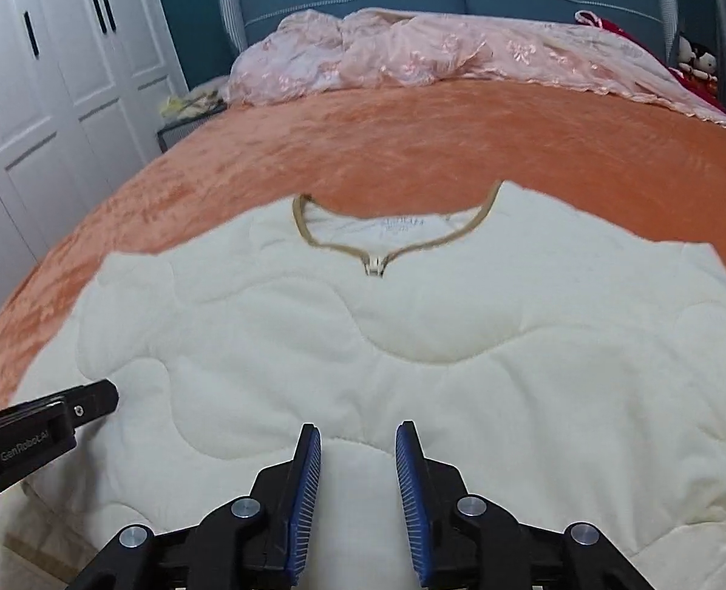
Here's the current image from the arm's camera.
Quick one: depth of the spot at pixel [96, 150], in meters?
=> Around 1.165 meters.
Distance of the spot at pixel [121, 140] from the lens, in meters?
=> Around 1.295 meters.
Tell me if the orange velvet bed at [419, 135] is beyond 1 meter from the camera.
=> No.
I'd like to know the distance between the spot at pixel [643, 195] and the orange velvet bed at [419, 135]. [meters]
=> Around 0.326 meters.
I want to know how far the spot at pixel [263, 522] is from the camera. [meters]
=> Around 0.069 meters.
For this image, determine the depth of the spot at pixel [643, 195]. [meters]
=> Around 0.329 meters.
What depth does the camera see the spot at pixel [493, 472] at, in meters?
=> Around 0.119 meters.
